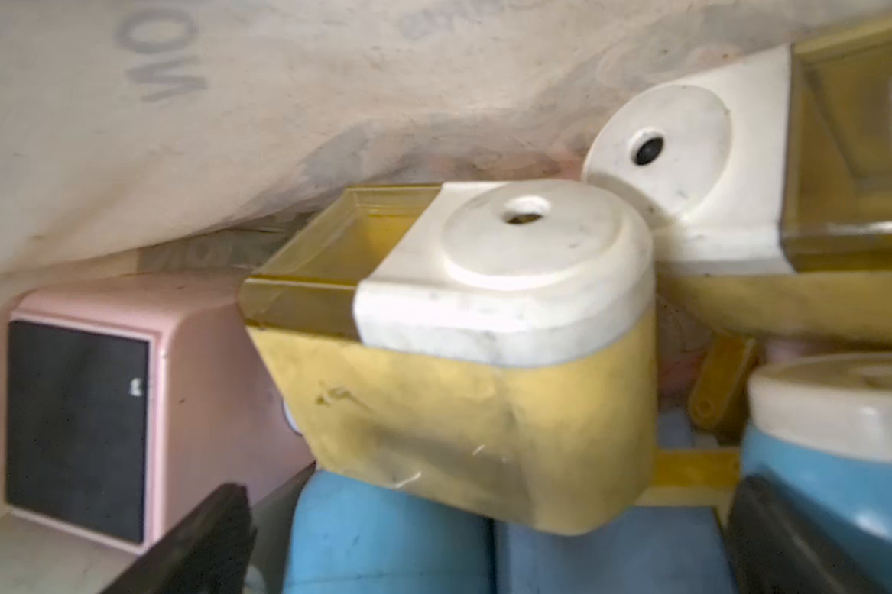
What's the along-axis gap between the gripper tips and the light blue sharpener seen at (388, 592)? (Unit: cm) 1.2
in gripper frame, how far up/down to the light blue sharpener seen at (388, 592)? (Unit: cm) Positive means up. -4.1
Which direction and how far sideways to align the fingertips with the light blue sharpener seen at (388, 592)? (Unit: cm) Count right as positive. -2.4
